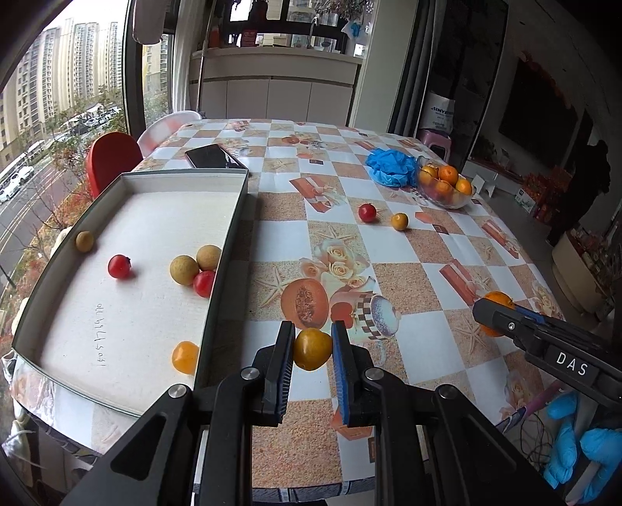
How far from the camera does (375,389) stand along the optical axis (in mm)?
74

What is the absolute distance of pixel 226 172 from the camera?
28.3cm

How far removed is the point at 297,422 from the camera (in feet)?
0.441

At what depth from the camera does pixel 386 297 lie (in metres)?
0.221

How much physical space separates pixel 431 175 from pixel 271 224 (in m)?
0.270

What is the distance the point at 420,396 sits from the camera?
0.067m

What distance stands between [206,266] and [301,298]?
0.087 meters

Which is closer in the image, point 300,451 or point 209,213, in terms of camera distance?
point 300,451

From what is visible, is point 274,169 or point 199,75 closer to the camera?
point 274,169

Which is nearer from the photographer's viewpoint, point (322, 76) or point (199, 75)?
point (199, 75)

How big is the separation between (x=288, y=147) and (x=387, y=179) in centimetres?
21.4

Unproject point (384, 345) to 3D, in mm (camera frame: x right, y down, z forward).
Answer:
(58, 66, 185)

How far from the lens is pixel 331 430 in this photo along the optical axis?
133 millimetres

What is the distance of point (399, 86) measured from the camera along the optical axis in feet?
3.951

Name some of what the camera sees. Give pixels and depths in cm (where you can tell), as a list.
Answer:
- tall window (58,117)
- glossy checked oilcloth (393,249): 27.0 cm
- red plastic chair (113,158)

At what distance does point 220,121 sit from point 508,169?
3206 mm

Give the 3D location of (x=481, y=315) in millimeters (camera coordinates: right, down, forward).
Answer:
(122, 36, 142)

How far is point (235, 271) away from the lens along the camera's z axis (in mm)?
216
